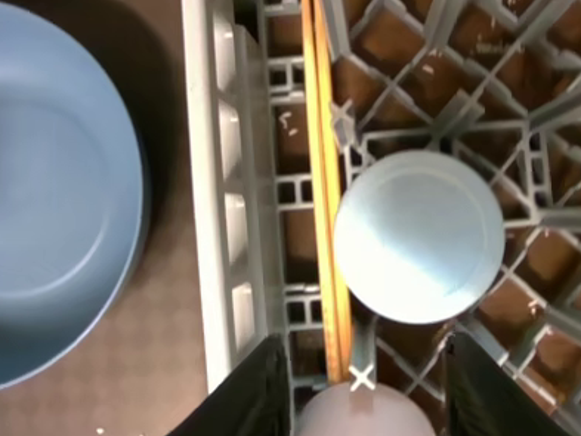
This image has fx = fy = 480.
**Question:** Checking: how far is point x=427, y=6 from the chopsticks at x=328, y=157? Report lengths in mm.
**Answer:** roughly 108 millimetres

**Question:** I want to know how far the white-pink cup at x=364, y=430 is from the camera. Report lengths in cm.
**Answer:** roughly 21.3 centimetres

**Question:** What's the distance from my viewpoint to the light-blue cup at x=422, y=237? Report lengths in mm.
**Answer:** roughly 160 millimetres

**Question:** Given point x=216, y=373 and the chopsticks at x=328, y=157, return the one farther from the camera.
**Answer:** the chopsticks at x=328, y=157

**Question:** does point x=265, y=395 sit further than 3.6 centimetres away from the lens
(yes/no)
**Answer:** yes

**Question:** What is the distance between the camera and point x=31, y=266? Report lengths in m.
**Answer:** roughly 0.308 metres

